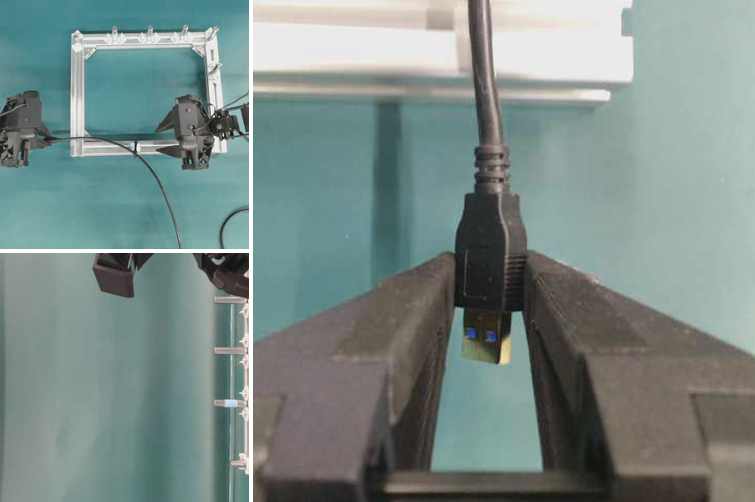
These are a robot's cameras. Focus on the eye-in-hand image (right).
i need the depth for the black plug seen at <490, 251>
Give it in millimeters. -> 151
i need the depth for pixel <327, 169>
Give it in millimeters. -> 182
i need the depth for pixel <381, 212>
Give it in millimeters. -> 184
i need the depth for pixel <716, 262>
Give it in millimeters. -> 200
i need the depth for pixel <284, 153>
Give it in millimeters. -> 180
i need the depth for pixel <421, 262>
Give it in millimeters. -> 186
